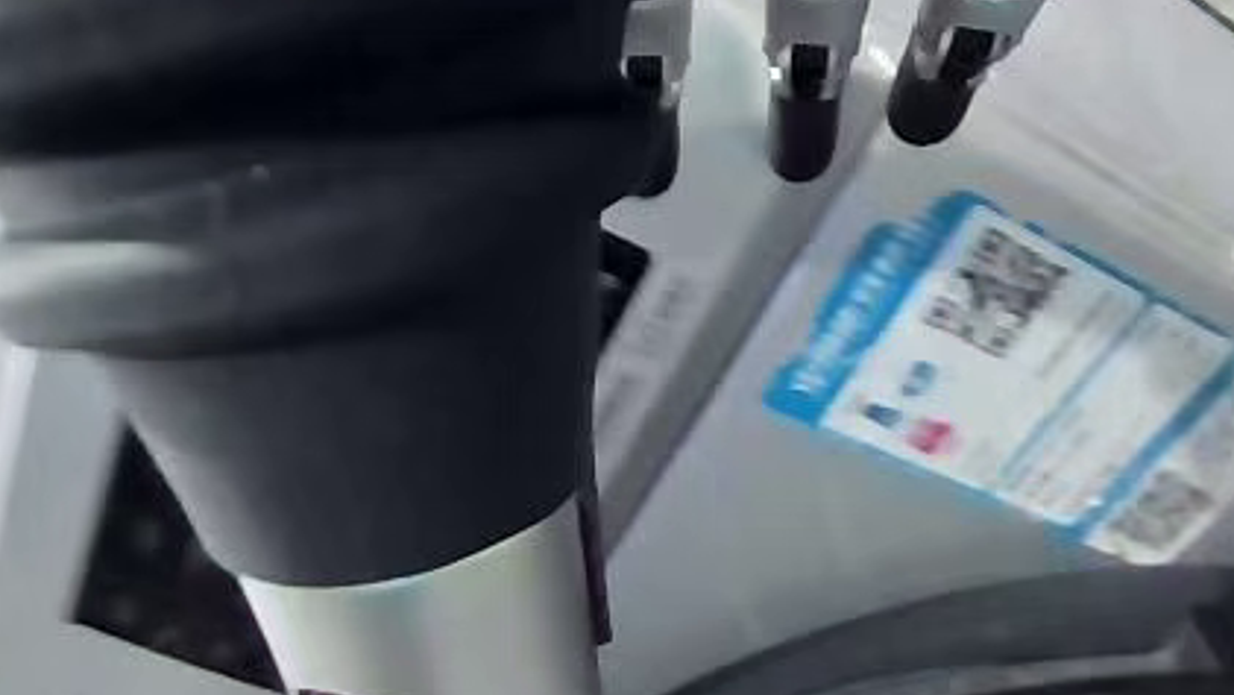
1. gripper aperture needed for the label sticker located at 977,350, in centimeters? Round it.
About 6cm, judging by the image.
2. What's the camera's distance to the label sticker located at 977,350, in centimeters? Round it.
Estimated at 19cm.
